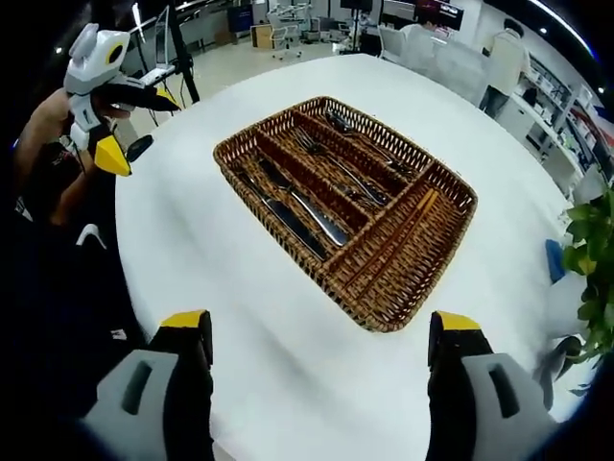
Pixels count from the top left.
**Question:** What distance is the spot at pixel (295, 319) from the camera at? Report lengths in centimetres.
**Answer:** about 20.9 cm

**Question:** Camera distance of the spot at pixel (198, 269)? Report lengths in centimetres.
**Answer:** about 23.3 cm

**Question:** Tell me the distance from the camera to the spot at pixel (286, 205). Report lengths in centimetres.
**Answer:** about 27.7 cm

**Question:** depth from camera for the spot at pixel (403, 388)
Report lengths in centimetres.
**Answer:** about 16.3 cm

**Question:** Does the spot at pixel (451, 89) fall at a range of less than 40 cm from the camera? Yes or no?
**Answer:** no

